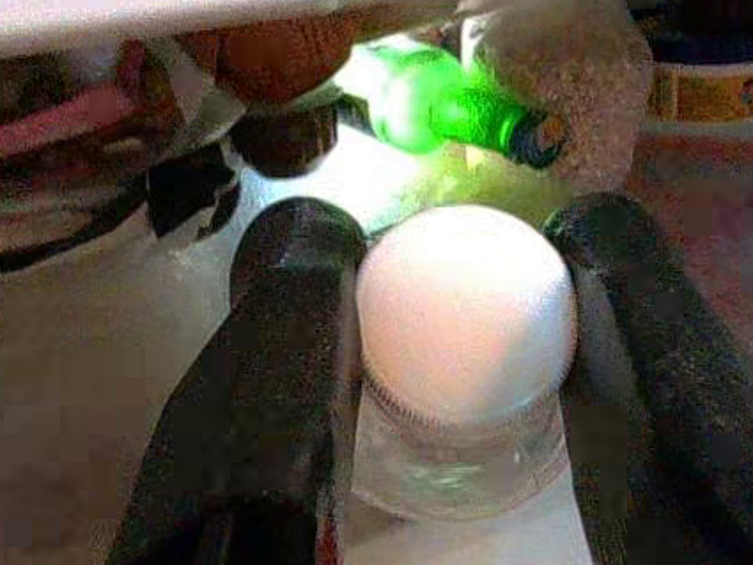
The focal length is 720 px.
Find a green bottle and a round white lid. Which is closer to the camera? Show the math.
Green bottle: pixel (419, 100), depth ≈ 41.9 cm
Round white lid: pixel (465, 291), depth ≈ 8.1 cm
Compare the depths: 8.1 < 41.9
Answer: round white lid
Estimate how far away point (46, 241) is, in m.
0.336
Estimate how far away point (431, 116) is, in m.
0.419
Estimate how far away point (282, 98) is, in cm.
36.5
